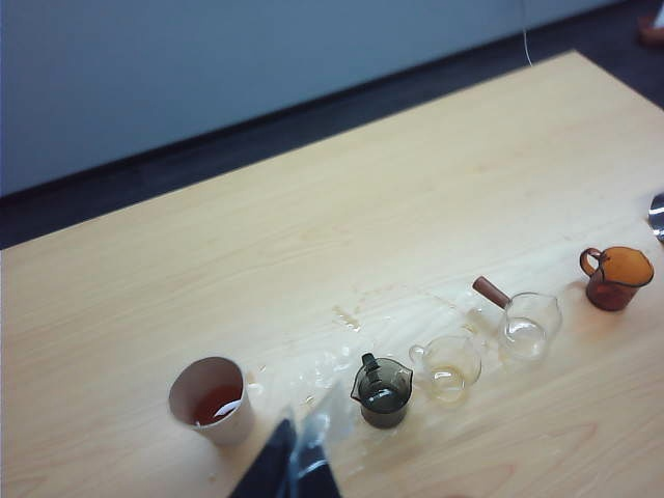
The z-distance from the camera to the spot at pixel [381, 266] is 25.7 inches.
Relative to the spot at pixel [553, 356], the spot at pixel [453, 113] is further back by 11.6 inches.
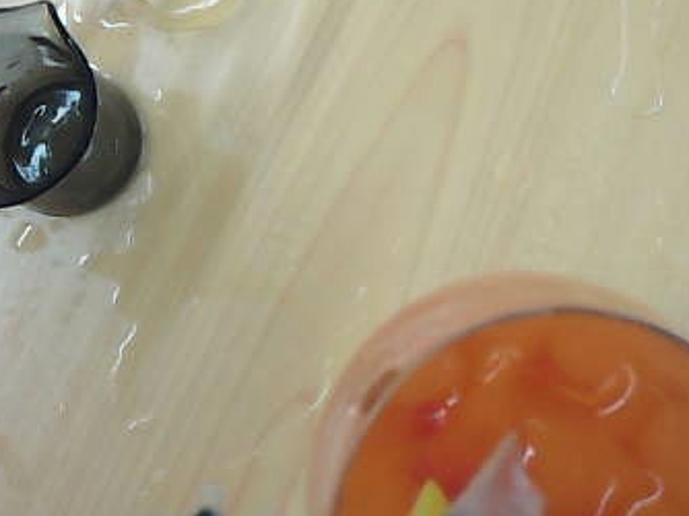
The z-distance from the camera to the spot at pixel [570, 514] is 5.8 inches.
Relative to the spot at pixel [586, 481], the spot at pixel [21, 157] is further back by 7.7 inches.
